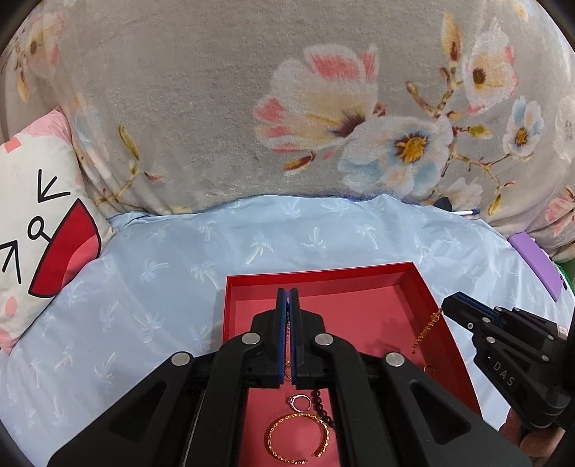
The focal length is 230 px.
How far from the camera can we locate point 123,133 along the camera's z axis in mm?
275

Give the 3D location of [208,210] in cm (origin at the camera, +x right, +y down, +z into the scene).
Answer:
(-14.7, -4.3, 40.8)

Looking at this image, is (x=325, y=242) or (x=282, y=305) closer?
(x=282, y=305)

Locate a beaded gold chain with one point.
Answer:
[426,328]

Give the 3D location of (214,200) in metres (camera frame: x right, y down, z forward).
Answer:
(-0.135, -0.061, 0.405)

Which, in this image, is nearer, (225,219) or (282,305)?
(282,305)

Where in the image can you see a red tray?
[325,280]

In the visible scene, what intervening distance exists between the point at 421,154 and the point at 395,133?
0.08 meters

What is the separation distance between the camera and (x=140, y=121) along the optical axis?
0.876 feet

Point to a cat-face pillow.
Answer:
(33,224)

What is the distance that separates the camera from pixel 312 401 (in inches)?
7.20

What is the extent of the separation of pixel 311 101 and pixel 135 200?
371 mm

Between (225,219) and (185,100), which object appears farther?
(225,219)

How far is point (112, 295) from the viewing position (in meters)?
0.25

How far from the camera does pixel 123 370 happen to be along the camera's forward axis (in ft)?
0.59

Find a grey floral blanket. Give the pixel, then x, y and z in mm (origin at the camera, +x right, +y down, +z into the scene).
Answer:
(288, 106), at (1, -178, 284)

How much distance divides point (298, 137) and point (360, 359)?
320mm

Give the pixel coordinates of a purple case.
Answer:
(535, 265)

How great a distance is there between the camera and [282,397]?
18.7cm

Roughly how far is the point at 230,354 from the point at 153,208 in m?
0.42

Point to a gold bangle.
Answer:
[297, 438]

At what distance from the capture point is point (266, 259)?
321 mm

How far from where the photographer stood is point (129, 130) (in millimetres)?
274
